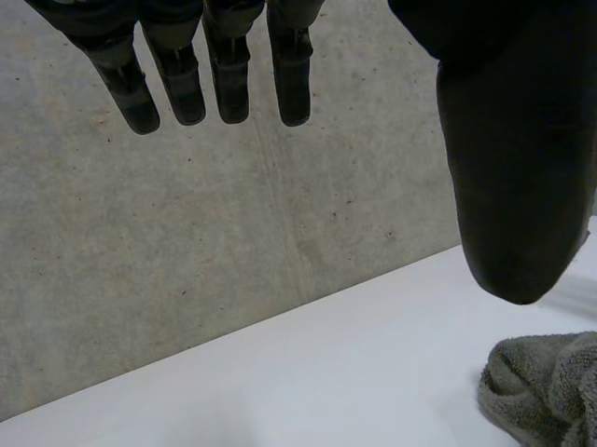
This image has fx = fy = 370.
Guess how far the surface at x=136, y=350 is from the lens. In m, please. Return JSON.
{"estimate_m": 0.62}

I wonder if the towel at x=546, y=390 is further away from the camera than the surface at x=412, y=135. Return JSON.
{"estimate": false}

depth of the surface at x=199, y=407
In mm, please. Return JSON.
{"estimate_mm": 468}

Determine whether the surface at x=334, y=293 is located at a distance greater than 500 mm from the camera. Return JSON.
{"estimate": true}

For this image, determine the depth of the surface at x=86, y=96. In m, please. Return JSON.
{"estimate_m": 0.55}

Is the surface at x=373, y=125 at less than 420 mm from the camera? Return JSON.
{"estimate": false}

